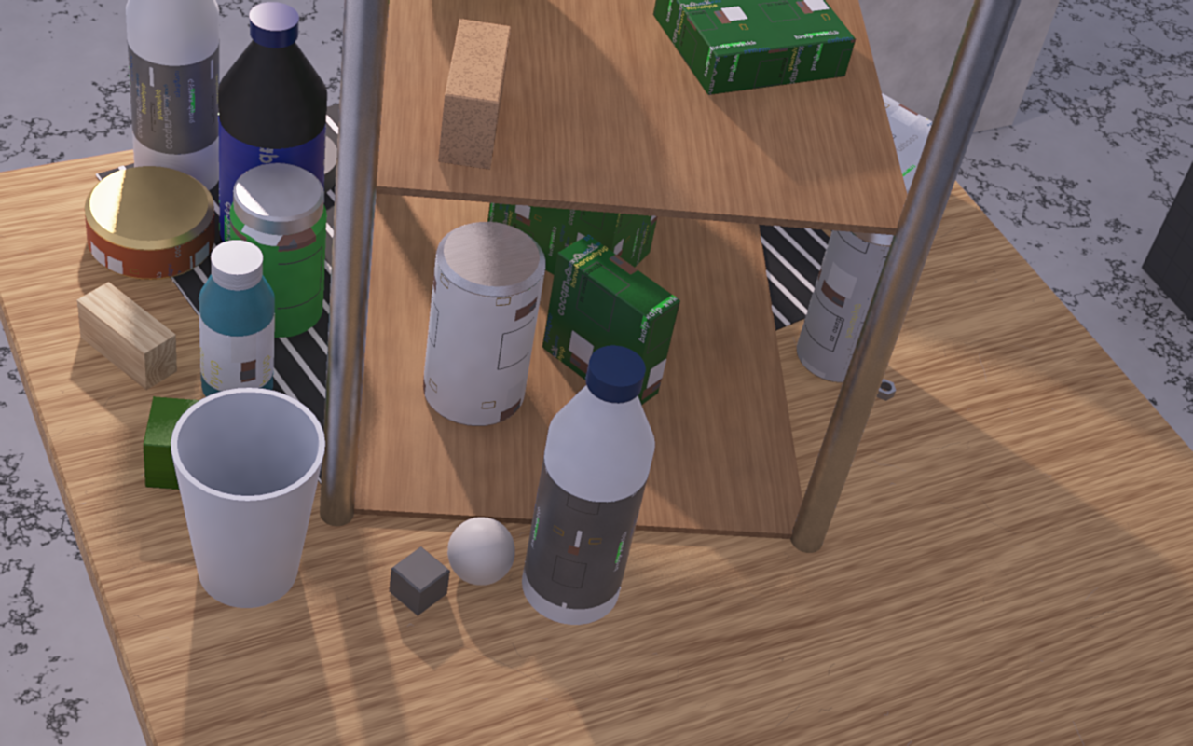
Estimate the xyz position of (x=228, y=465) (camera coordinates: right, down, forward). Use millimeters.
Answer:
(-211, 53, 1025)

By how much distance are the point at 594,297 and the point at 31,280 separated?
1.238 feet

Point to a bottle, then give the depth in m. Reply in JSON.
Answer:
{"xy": [590, 493], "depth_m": 0.968}

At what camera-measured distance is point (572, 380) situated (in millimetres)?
1183

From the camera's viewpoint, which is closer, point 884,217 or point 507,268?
point 884,217

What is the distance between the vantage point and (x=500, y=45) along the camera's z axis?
0.926 meters

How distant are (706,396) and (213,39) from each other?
40.4 centimetres

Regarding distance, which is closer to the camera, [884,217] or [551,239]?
[884,217]

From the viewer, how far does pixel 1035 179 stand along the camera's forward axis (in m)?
2.582

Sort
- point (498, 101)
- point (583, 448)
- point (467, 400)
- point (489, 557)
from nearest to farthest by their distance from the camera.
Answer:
point (498, 101) → point (583, 448) → point (489, 557) → point (467, 400)

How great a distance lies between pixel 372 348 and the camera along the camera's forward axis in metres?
1.178

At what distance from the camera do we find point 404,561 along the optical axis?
3.400ft

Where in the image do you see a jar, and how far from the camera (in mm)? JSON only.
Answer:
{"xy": [285, 239], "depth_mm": 1115}

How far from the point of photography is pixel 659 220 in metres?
1.310

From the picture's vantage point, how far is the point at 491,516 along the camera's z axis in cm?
109.2

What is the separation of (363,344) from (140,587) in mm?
200

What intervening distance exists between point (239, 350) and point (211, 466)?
0.102m

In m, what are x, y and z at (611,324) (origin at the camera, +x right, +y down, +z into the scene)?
(0.010, -0.031, 1.136)

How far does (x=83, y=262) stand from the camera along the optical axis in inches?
47.44
